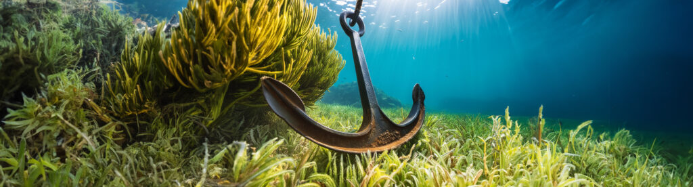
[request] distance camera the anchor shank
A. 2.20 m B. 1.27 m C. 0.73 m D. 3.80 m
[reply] B. 1.27 m
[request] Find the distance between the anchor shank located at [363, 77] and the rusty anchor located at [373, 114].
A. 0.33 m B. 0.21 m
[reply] B. 0.21 m
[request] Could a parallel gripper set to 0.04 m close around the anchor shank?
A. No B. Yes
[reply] A. No
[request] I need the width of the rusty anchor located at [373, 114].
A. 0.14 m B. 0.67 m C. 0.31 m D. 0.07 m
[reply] B. 0.67 m
